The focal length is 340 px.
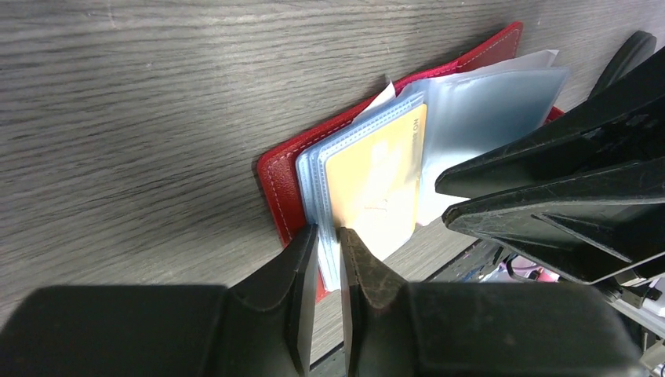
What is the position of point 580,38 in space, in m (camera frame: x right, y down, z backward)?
(0.189, -0.115, -0.255)

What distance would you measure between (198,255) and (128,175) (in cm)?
4.1

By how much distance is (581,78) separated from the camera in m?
0.31

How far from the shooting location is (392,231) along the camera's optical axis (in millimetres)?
182

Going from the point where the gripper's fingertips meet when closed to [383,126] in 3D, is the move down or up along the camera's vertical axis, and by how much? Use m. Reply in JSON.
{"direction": "up", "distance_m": 0.044}

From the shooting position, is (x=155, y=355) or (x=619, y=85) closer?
(x=155, y=355)

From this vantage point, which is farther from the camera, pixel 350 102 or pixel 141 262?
pixel 350 102

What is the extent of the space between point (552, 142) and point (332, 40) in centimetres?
10.6

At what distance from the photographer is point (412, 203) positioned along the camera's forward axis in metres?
0.18

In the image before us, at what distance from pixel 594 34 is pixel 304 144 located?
11.23 inches

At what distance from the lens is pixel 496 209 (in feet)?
0.45

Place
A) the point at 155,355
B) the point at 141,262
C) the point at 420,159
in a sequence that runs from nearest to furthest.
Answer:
the point at 155,355 < the point at 141,262 < the point at 420,159

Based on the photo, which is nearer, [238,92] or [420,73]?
[238,92]

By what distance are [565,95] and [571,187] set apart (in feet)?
0.73

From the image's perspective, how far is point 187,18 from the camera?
3.17 inches

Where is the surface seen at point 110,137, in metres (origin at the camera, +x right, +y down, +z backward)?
(-0.055, -0.013, -0.082)

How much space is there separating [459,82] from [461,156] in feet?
0.14

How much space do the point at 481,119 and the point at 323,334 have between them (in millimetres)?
165

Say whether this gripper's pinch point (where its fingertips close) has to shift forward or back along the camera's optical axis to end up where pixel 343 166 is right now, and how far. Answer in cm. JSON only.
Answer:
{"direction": "back", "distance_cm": 1.8}

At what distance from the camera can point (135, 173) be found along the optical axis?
91mm

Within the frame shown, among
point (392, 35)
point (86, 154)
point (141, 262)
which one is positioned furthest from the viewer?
point (392, 35)

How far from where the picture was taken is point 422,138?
6.15 inches

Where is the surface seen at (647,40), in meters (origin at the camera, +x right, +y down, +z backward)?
(0.320, -0.151, -0.342)

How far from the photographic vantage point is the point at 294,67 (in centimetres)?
10.7

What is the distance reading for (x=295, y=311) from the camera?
7.4cm

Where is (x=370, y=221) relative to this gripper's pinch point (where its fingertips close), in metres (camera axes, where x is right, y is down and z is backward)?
(0.021, -0.003, -0.013)

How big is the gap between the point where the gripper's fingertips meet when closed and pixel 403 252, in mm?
111
